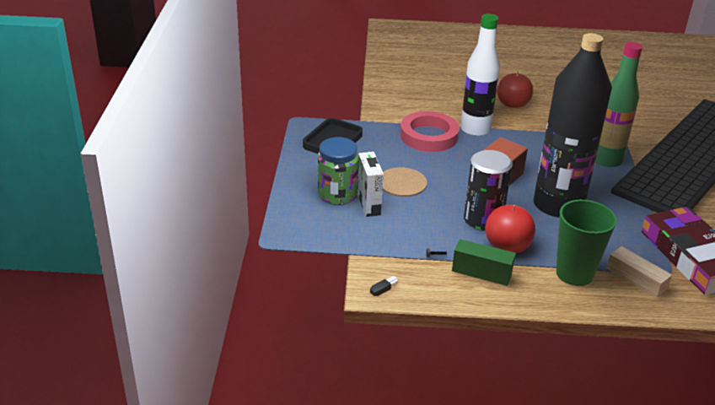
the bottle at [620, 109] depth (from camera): 5.0 ft
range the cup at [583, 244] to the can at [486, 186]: 0.6 ft
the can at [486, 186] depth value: 4.5 ft
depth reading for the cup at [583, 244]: 4.1 ft
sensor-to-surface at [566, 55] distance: 6.5 ft
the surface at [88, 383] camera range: 6.7 ft
